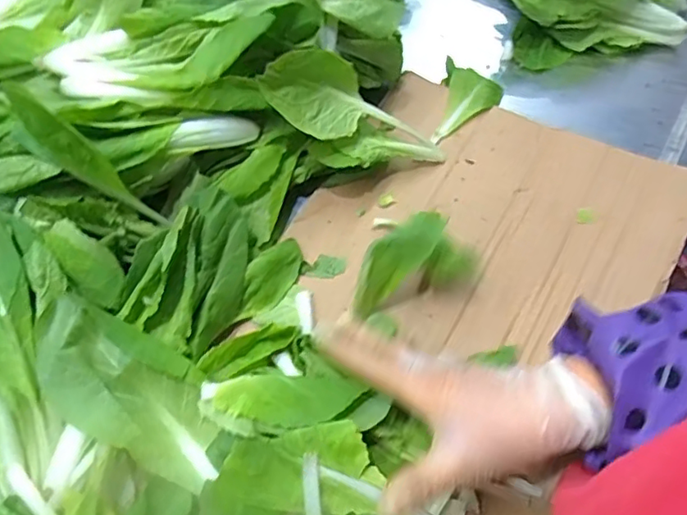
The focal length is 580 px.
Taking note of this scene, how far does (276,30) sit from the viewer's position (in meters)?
0.45

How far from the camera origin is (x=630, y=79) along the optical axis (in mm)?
562

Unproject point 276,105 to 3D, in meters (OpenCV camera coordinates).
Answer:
(-0.049, -0.112, 0.430)

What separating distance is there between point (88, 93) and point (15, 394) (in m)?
0.22

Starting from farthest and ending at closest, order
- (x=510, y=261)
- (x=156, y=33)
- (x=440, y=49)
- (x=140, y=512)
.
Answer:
(x=440, y=49) → (x=510, y=261) → (x=156, y=33) → (x=140, y=512)

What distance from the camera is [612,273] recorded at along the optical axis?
460mm

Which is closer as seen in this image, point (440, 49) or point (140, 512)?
point (140, 512)

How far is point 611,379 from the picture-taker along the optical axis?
0.31 m

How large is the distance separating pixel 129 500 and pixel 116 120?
267 millimetres

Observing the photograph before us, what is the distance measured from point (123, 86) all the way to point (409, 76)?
262 mm

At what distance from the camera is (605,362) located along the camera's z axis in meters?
0.31

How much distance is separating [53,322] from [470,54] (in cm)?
51.8

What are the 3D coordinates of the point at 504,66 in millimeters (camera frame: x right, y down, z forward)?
(159, -188, 575)

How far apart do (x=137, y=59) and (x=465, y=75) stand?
29.0cm

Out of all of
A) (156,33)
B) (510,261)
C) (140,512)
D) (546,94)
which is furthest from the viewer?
(546,94)

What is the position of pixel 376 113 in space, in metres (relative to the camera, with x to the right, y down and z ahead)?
(0.027, -0.119, 0.481)

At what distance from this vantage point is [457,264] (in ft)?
1.46

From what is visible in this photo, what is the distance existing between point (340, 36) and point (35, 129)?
256 mm

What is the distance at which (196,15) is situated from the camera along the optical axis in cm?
43.5

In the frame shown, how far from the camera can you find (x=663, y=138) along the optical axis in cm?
53.5

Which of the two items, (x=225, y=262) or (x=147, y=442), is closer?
(x=147, y=442)

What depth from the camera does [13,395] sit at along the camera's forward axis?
0.38m

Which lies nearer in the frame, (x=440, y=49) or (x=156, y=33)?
(x=156, y=33)
